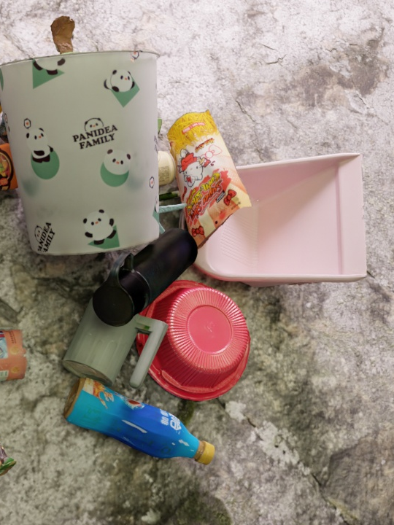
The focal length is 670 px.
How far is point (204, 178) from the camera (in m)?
1.034
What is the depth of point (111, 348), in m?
0.896
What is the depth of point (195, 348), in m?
0.984
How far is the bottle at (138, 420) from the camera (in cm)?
93.2
